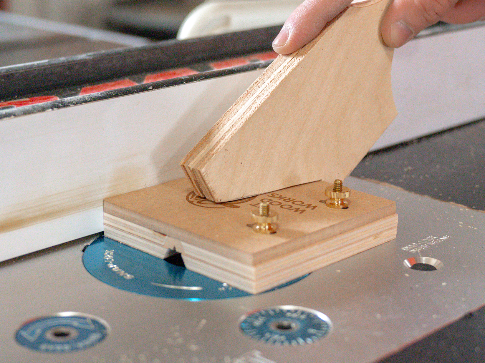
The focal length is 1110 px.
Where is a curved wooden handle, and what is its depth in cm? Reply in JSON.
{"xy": [311, 102], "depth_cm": 52.6}
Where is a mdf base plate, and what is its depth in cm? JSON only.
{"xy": [236, 235], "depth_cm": 47.6}
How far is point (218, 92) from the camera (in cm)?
57.2
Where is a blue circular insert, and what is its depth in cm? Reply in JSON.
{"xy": [152, 274], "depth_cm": 48.8}
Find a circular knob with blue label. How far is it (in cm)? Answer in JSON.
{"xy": [62, 332], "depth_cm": 44.5}
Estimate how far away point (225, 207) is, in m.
0.51
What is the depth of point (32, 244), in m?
0.51
